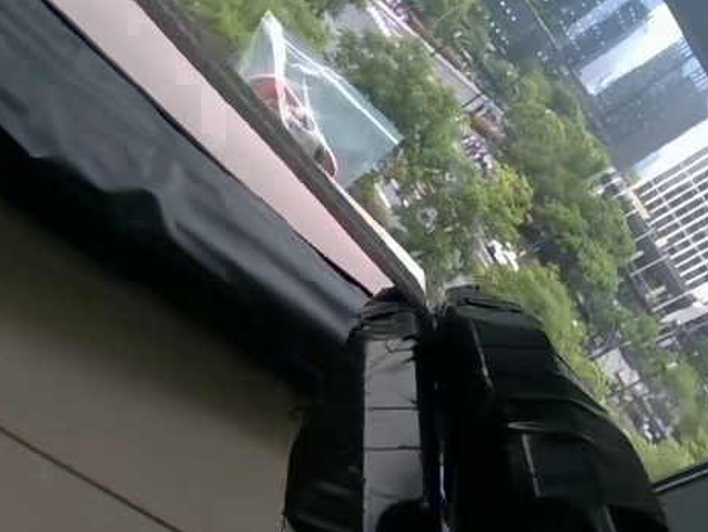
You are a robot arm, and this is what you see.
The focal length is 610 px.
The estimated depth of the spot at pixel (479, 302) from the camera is 8.2cm.
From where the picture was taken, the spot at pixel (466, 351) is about 7.2cm away.
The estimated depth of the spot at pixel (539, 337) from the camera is 7.3cm.
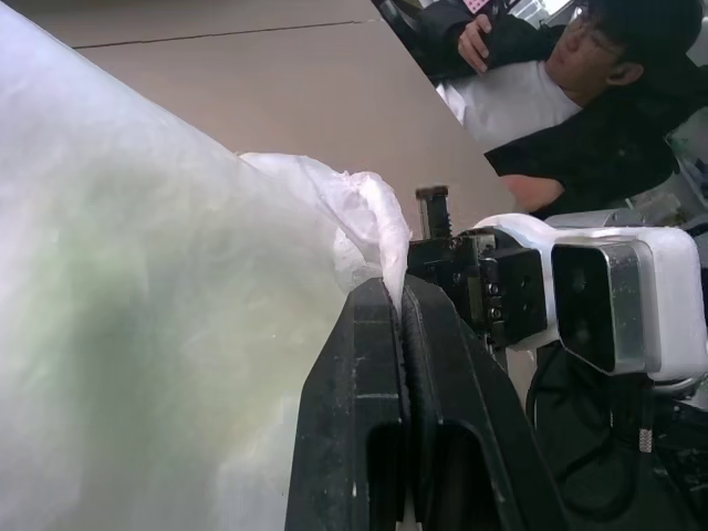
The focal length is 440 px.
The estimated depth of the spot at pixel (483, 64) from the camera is 92.9cm.
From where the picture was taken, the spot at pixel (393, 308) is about 8.1cm away.
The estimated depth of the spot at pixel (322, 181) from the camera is 11.7cm.
